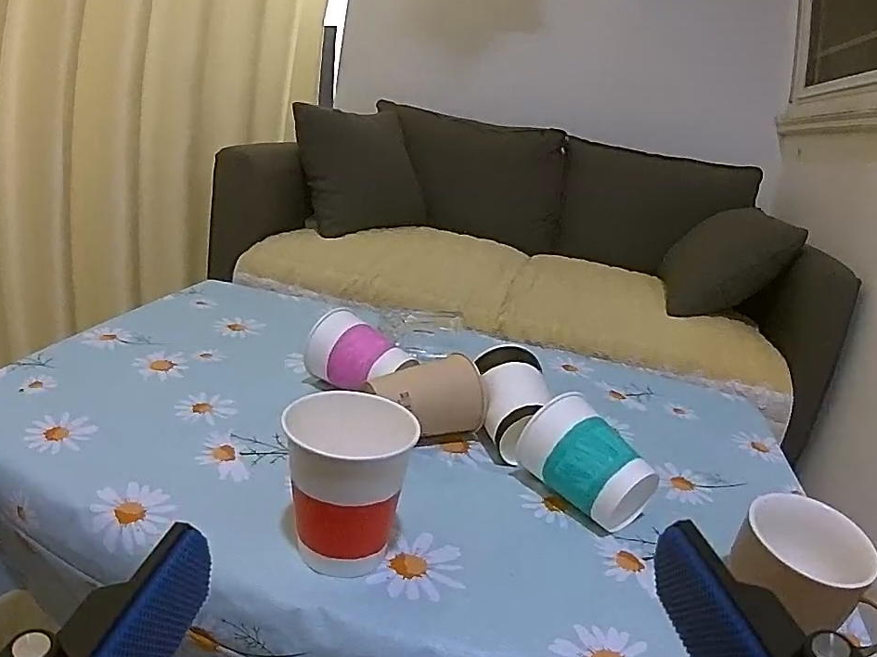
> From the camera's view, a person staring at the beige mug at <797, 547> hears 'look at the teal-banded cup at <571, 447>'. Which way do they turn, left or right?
left
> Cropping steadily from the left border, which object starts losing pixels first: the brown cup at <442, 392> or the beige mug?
the brown cup
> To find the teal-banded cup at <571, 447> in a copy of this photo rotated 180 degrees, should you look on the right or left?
left
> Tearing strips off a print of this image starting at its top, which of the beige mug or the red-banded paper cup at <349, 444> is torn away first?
the red-banded paper cup
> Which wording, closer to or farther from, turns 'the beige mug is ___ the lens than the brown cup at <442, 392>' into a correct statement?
closer to
